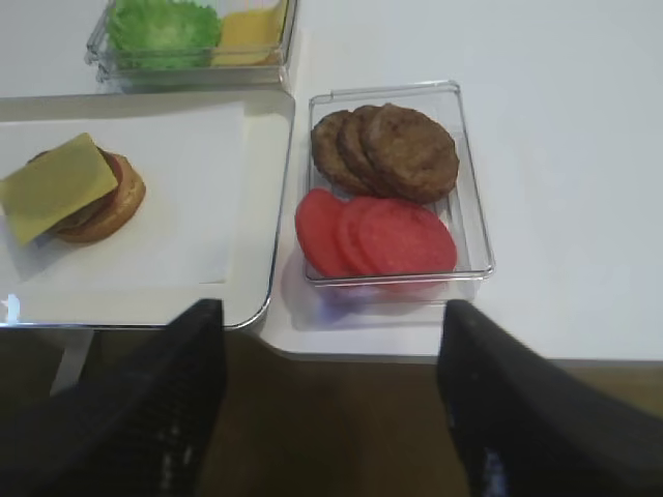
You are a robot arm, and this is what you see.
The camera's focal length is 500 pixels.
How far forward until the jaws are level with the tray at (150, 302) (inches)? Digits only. 10.1
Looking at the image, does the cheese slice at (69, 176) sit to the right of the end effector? No.
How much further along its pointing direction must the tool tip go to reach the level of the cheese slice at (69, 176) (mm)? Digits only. 324
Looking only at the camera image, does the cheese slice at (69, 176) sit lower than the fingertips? No.
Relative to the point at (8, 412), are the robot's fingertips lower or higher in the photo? Higher.
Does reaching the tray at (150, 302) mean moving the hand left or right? left
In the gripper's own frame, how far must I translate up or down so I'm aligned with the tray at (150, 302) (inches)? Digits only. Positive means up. -5.3
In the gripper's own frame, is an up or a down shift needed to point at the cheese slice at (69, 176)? down
